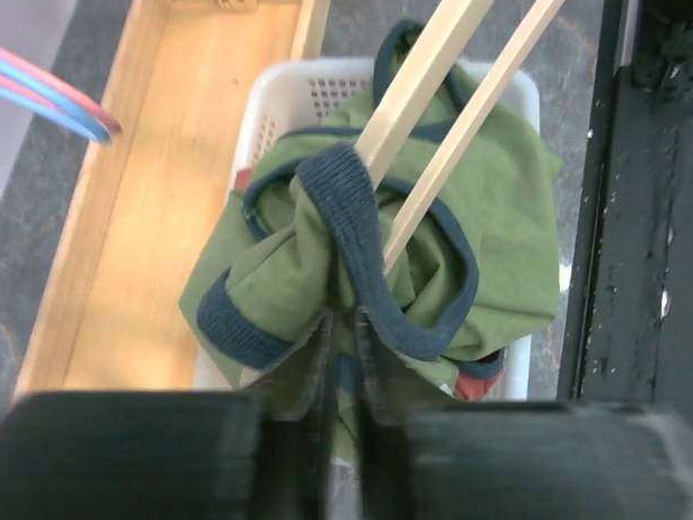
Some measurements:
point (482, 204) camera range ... 30.7 centimeters
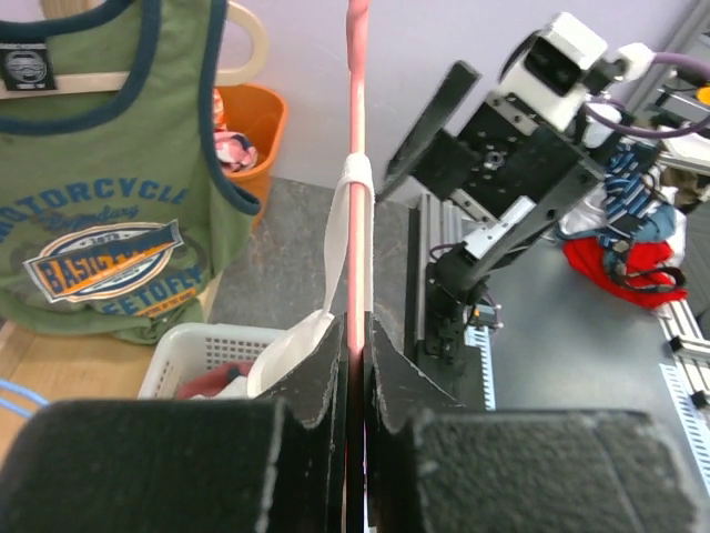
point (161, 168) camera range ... 49.8 centimeters
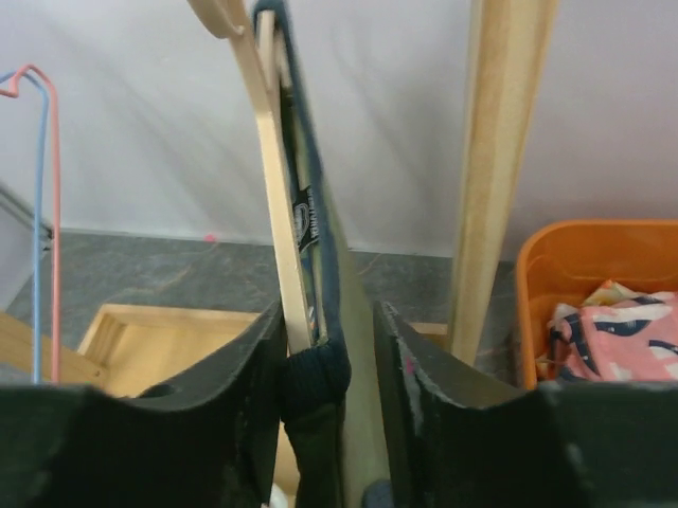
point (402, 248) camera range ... 68.6 centimeters
